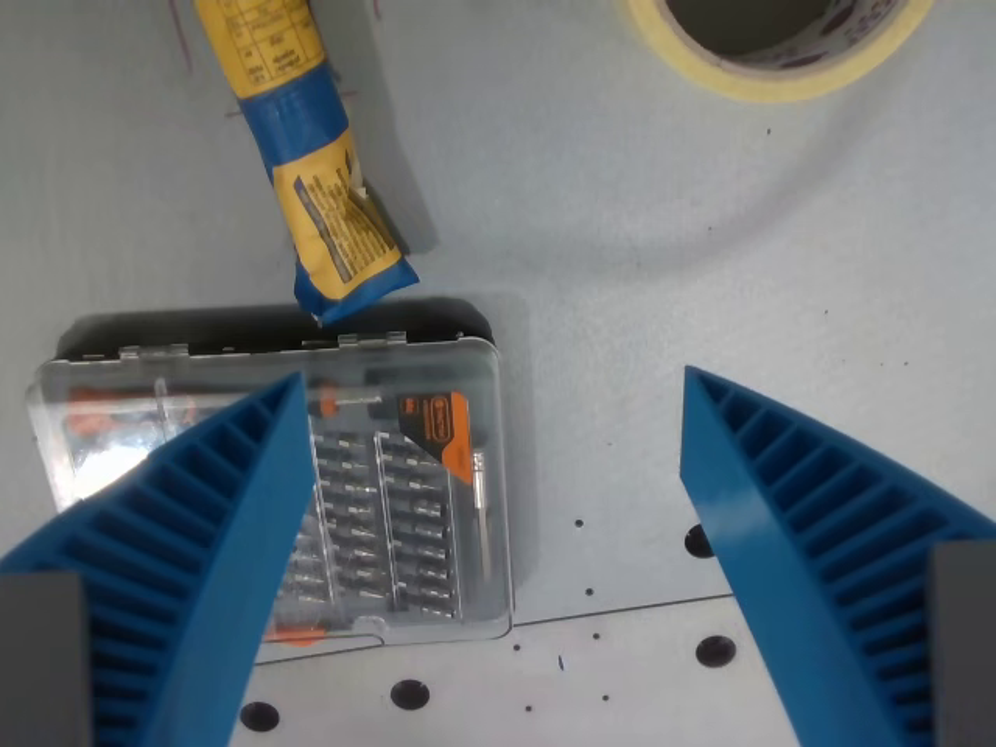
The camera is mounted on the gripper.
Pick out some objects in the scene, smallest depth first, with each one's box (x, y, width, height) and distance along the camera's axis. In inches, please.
masking tape roll: [624, 0, 310, 103]; 11.1 in
yellow and blue packet: [196, 0, 223, 324]; 11.1 in
clear plastic screwdriver kit: [28, 333, 484, 313]; 14.6 in

